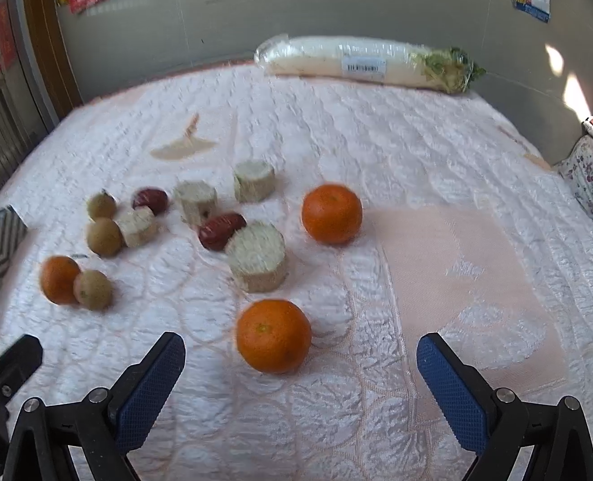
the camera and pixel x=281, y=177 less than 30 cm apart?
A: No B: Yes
B: Yes
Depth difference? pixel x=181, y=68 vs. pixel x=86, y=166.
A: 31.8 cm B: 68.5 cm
A: 31.8 cm
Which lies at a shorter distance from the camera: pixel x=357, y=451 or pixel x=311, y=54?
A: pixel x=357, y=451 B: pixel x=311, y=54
A: pixel x=357, y=451
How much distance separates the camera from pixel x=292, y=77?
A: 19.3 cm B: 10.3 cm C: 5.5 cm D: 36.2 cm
D: 36.2 cm
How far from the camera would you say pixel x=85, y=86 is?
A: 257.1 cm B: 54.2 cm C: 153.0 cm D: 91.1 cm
B: 54.2 cm
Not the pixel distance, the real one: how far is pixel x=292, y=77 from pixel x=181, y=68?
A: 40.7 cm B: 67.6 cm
A: 40.7 cm
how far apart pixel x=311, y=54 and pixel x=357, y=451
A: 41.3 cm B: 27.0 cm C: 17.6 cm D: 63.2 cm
A: 41.3 cm
